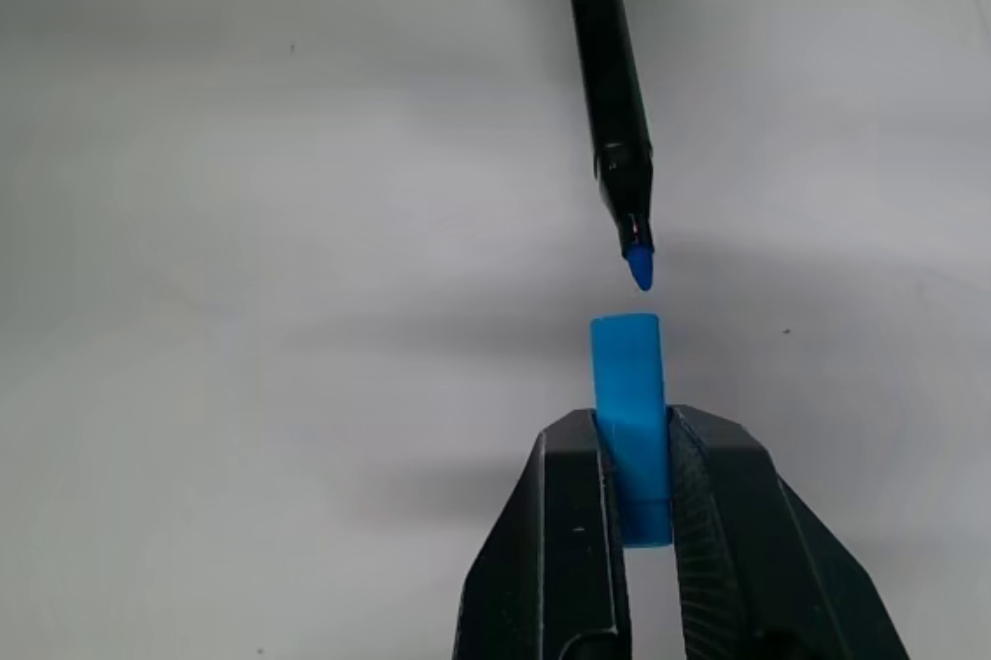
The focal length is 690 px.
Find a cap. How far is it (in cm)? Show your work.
Pixel: (627, 398)
Edge pixels: (623, 314), (642, 546)
Size in pixels = sqrt((642 - 623)^2 + (546 - 314)^2) = 233 px
True size ≈ 3.3 cm
Distance = focal length * true size / size in pixels = 690 * 3.3 / 233 = 9.8 cm
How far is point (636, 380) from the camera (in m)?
0.095
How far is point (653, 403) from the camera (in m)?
0.094
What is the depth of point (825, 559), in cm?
6.6
